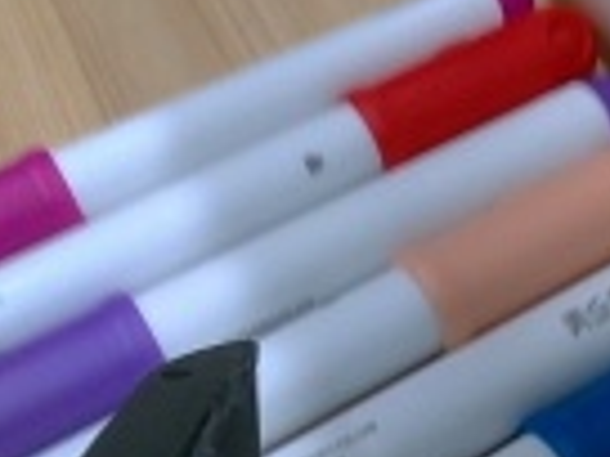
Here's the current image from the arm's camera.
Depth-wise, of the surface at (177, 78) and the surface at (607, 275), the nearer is the surface at (607, 275).
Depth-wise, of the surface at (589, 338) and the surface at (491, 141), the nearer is the surface at (589, 338).
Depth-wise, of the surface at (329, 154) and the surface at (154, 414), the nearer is the surface at (154, 414).
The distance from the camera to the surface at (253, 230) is 15.2 cm.
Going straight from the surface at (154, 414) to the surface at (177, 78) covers 11.8 cm.
